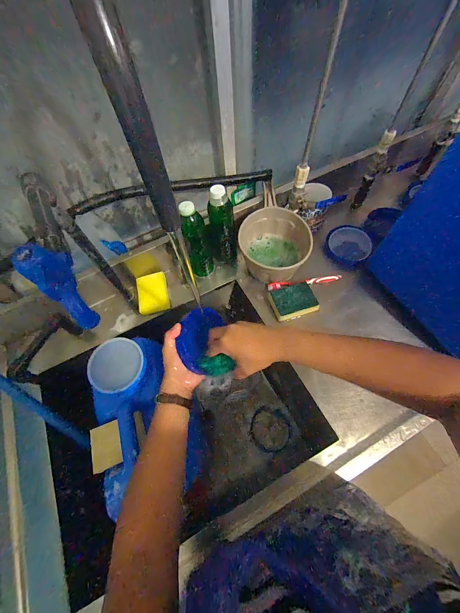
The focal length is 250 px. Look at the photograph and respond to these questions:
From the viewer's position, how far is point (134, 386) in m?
0.478

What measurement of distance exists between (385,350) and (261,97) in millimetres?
581

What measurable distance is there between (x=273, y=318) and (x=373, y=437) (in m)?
0.306

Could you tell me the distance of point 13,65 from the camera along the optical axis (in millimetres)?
380

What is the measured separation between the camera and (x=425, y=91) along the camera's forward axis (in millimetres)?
746

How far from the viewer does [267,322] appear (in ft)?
1.935

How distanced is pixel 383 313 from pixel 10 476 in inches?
34.58

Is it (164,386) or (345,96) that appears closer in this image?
(164,386)

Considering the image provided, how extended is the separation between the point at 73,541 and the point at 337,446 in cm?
51.8

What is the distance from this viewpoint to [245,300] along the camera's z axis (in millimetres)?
637

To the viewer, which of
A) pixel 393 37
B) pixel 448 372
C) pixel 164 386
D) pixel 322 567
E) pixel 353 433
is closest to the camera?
pixel 322 567

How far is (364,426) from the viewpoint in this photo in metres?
0.475

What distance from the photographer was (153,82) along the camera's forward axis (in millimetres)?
481

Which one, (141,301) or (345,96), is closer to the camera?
(141,301)

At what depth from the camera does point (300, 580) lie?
21.5cm

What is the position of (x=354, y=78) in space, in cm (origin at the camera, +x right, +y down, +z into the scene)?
(32.0, -58.7, 63.2)

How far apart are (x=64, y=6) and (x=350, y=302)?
2.568ft

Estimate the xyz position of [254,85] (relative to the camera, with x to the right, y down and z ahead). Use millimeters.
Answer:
(53, -472, 525)

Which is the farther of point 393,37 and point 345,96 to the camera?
point 345,96

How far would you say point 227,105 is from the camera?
0.505 m

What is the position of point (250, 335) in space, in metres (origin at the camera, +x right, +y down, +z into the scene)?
(0.031, 0.046, 0.381)

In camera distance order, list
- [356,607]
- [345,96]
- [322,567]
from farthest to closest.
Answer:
[345,96] → [322,567] → [356,607]

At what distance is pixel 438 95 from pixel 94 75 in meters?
0.928
